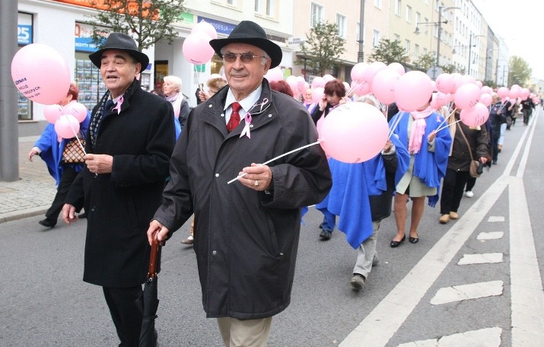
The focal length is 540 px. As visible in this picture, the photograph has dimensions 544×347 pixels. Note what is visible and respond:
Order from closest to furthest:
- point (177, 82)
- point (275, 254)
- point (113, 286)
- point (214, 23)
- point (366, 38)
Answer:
point (275, 254) < point (113, 286) < point (177, 82) < point (214, 23) < point (366, 38)

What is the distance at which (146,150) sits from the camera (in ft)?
10.4

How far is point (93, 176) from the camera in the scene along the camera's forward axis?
3257 millimetres

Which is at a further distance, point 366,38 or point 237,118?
point 366,38

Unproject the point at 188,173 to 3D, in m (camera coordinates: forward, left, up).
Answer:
(2.68, 0.41, 0.00)

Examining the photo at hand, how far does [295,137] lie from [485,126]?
6674mm

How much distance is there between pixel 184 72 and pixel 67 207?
714 inches

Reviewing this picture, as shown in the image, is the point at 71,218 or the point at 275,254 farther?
the point at 71,218

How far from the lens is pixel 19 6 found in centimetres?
1431

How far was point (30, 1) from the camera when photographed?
48.4 ft

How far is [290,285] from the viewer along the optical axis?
106 inches

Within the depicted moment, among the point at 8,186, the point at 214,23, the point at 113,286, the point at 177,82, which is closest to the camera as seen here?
the point at 113,286

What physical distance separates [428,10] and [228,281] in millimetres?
53493

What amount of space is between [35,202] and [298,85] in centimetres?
522

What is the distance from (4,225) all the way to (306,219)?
4.02 meters

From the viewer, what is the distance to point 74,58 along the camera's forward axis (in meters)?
16.2

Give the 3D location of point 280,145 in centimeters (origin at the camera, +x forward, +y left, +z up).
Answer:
(250, -4, 13)

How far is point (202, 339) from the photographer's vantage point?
3.83 m

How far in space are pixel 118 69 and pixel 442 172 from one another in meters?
4.81

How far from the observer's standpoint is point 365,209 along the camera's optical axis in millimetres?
4953

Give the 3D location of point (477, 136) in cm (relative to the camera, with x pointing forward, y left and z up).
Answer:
(816, -312, 56)

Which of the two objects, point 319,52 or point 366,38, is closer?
point 319,52

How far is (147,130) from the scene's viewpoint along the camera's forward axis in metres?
3.16
